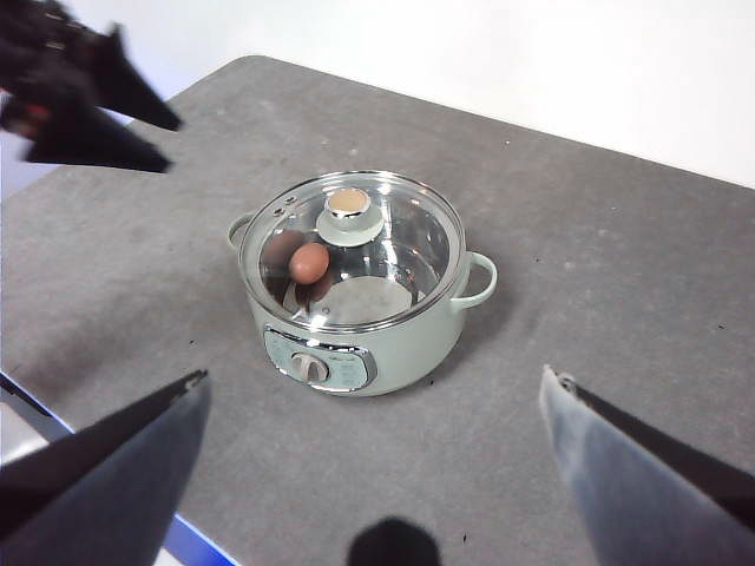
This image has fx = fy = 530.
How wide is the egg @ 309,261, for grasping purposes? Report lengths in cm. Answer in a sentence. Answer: The width across the egg @ 309,261 works out to 4.6 centimetres.
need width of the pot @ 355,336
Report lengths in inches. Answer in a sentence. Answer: The true width of the pot @ 355,336 is 9.1 inches.
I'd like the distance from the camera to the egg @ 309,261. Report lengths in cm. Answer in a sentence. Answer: The egg @ 309,261 is at a depth of 61.7 centimetres.
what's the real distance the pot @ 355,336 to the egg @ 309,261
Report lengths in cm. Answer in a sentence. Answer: The distance of the pot @ 355,336 from the egg @ 309,261 is about 16.0 centimetres.
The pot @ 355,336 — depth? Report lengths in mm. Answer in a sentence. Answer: The range from the camera to the pot @ 355,336 is 489 millimetres.
